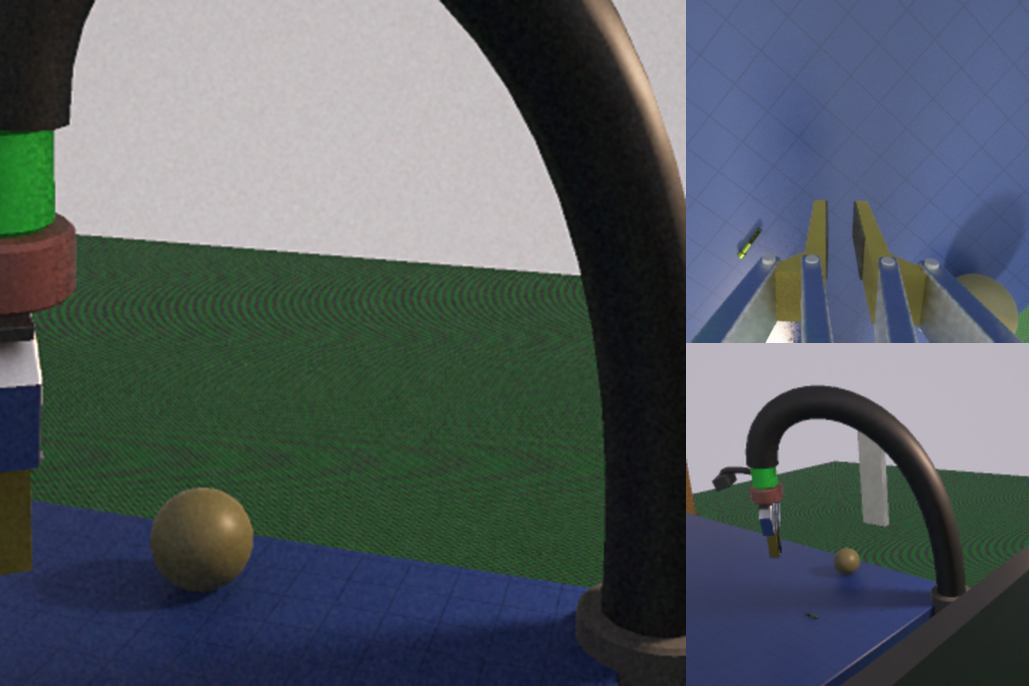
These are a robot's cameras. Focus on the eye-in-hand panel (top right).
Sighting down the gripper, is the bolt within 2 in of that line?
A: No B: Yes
A
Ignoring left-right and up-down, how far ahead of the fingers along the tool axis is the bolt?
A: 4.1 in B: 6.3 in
A
